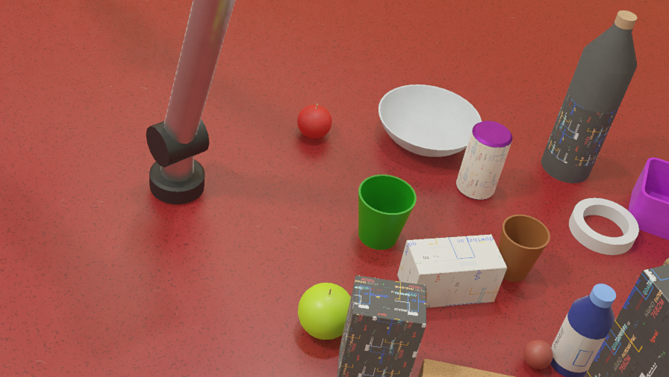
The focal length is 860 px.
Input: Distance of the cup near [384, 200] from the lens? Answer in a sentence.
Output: The cup near [384, 200] is at a depth of 4.4 feet.
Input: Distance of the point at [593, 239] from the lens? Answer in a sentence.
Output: The point at [593, 239] is at a depth of 4.5 feet.
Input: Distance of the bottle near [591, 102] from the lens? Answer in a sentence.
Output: The bottle near [591, 102] is at a depth of 4.6 feet.
